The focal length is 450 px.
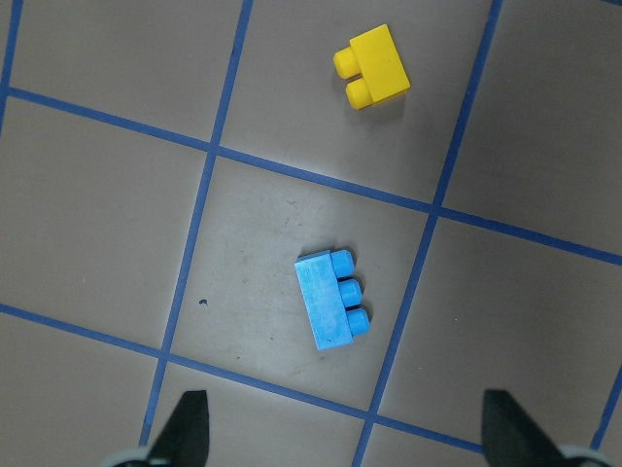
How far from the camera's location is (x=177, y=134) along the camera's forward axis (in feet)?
1.561

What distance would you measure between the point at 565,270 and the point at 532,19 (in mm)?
253

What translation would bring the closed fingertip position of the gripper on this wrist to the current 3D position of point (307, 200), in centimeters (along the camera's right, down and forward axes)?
(-1.9, -9.4, 31.6)

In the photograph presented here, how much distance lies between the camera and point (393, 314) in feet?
1.592

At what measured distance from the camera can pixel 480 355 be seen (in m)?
0.484

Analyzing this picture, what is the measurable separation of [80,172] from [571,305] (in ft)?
1.779

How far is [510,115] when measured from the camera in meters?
0.452

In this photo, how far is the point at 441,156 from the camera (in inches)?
18.16

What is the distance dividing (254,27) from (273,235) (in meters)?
0.214

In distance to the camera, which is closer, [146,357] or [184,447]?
[184,447]

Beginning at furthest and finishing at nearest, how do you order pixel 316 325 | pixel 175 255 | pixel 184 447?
pixel 175 255 → pixel 316 325 → pixel 184 447

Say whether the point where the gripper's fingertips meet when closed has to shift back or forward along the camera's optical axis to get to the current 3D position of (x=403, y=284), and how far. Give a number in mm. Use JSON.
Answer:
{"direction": "forward", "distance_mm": 320}

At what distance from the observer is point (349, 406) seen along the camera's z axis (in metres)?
0.500

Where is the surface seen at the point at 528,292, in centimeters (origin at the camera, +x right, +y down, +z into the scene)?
(22.5, 6.0, 47.2)

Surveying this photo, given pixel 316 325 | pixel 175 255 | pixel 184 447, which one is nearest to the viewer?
pixel 184 447

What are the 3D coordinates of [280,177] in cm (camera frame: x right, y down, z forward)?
(-3.5, -6.1, 47.5)

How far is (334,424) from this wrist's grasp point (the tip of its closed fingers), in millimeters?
377

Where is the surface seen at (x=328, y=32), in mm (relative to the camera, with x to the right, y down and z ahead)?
(16, -204, 454)

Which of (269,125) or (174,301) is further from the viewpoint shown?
(174,301)

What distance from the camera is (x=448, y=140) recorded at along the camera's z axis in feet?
1.506

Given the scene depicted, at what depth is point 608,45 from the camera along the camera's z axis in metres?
0.437

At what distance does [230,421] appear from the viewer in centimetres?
51.2

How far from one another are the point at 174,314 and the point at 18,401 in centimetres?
21.9

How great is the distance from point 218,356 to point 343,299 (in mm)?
160

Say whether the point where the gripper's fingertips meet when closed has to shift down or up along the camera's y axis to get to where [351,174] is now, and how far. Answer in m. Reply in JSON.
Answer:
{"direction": "up", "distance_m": 0.121}

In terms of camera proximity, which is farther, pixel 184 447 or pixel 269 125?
pixel 269 125

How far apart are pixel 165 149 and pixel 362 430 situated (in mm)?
375
